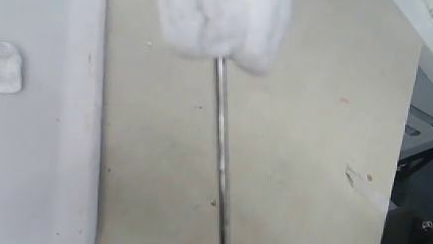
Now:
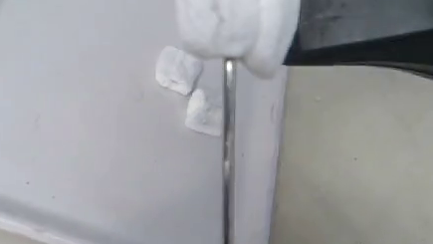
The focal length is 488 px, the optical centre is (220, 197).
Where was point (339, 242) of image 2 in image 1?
[187, 200]
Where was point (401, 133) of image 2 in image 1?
[249, 74]
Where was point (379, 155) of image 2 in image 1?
[227, 100]
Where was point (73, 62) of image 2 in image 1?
out of view
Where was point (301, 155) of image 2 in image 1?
[133, 110]
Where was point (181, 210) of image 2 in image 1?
out of view
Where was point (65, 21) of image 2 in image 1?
out of view
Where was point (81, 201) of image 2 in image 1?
out of view
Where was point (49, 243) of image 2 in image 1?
out of view
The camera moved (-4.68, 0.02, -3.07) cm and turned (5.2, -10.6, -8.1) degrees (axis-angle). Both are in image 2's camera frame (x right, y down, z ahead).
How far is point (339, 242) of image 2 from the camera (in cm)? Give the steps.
Same point in image 1: (187, 200)
Lens distortion: small
Without the rotation = (187, 200) rotated by (-5.2, 10.6, 8.1) degrees = (274, 246)
Disparity in x = 274 - 339 = -65 px
Pixels from centre = 274 - 220 = 54 px
Depth = (focal length * move right - pixels from centre * move ahead) / disparity = (488 * (-4.68) - 54 * (-3.07)) / (-65) = (-2283.84 - (-165.78)) / (-65) = -2118.06 / (-65) = 32.6 cm
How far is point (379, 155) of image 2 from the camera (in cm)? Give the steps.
Same point in image 1: (227, 100)
Lens distortion: small
Without the rotation = (227, 100) rotated by (-5.2, 10.6, 8.1) degrees = (328, 152)
Disparity in x = 328 - 379 = -51 px
Pixels from centre = 328 - 220 = 108 px
Depth = (focal length * move right - pixels from centre * move ahead) / disparity = (488 * (-4.68) - 108 * (-3.07)) / (-51) = (-2283.84 - (-331.56)) / (-51) = -1952.28 / (-51) = 38.3 cm
